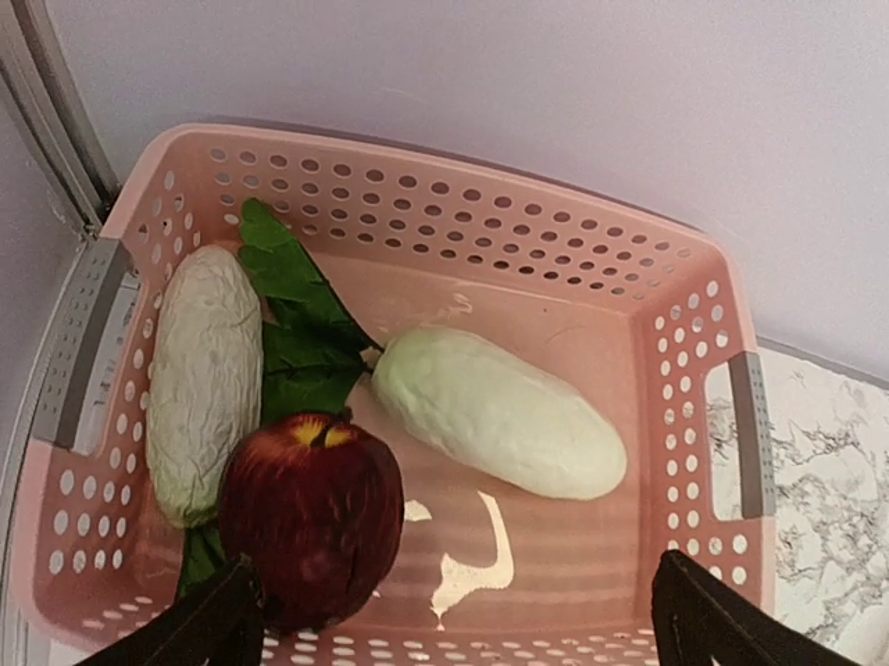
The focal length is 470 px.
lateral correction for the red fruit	Left.
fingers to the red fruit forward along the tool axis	4 centimeters.
